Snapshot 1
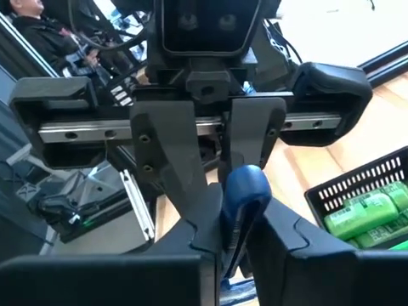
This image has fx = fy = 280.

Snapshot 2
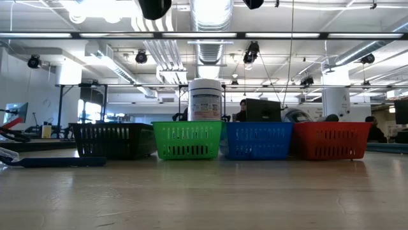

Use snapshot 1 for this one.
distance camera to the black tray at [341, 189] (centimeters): 39
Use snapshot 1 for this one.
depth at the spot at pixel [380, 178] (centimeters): 38
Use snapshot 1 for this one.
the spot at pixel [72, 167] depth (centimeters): 17
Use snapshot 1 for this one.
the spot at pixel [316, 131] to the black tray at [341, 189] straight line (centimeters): 24
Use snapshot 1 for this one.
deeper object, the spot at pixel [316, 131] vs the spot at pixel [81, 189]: spot at pixel [81, 189]
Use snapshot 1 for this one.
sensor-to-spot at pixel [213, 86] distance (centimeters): 15
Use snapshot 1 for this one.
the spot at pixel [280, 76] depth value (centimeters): 52
